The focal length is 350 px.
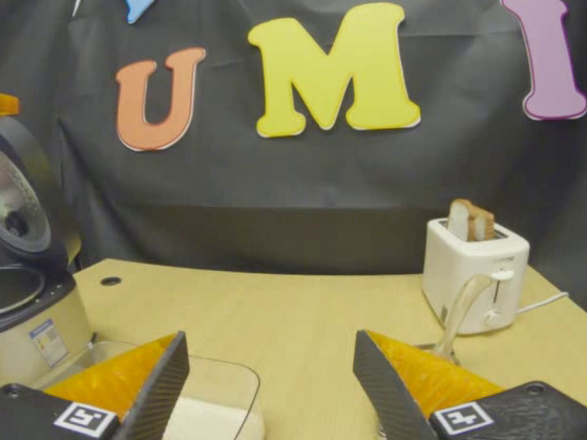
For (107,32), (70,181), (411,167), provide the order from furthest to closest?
1. (70,181)
2. (107,32)
3. (411,167)

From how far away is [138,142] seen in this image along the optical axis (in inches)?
34.56

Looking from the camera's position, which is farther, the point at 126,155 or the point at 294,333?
the point at 126,155

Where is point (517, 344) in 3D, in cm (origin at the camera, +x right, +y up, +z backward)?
(33.7, -21.0, -40.4)

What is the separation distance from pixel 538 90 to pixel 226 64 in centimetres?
70.5

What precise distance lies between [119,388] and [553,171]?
782 millimetres

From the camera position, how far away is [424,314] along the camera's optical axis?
560mm

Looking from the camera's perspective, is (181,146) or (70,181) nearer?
(181,146)

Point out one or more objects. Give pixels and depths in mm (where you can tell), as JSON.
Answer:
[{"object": "rice cooker", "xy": [2, 297]}, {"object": "toaster", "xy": [472, 265], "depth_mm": 444}]

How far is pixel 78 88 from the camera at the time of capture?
2.831 feet

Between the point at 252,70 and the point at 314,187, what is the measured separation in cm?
34.0

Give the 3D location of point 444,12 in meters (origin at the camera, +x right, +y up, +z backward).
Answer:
(0.328, 0.485, -0.550)

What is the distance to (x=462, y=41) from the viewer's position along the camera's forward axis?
21.91 inches

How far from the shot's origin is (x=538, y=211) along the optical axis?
23.78 inches

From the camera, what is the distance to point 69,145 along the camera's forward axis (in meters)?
0.948

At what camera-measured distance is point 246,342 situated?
0.518 meters

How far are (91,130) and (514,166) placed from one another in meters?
1.121

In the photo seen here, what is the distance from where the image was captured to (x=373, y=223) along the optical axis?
28.39 inches
